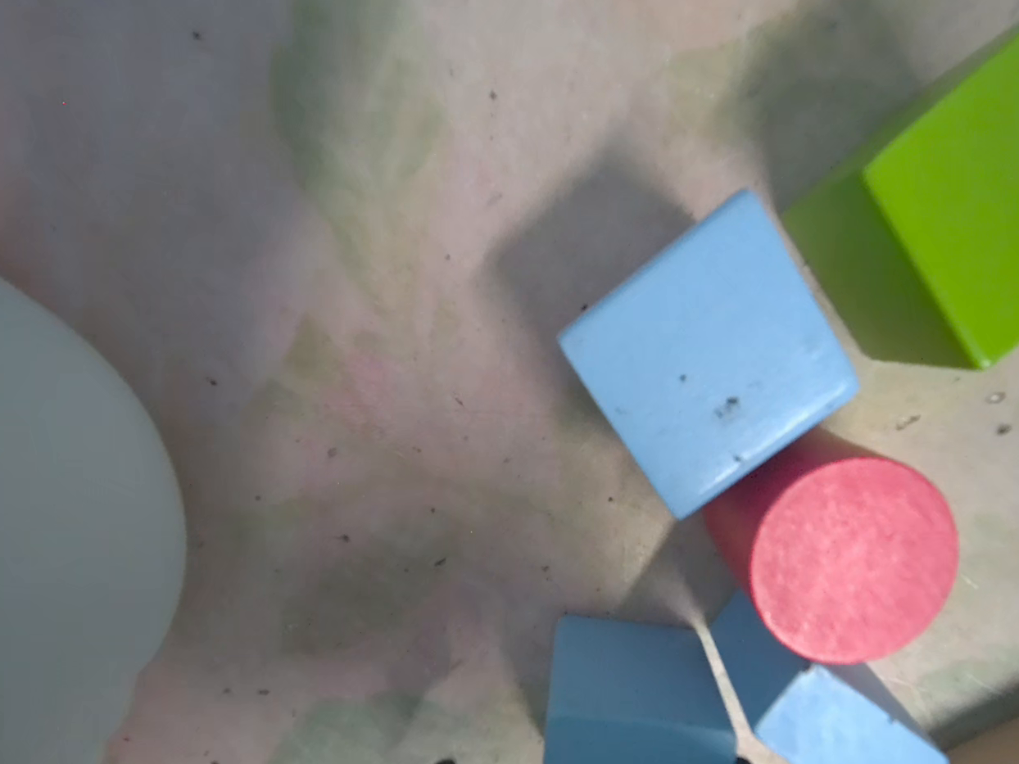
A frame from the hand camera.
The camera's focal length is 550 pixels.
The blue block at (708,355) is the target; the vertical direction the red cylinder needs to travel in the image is up.
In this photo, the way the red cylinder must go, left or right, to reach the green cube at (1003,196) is right.
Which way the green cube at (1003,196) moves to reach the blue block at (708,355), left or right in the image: left.
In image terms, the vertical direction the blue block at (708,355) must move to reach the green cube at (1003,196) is up.
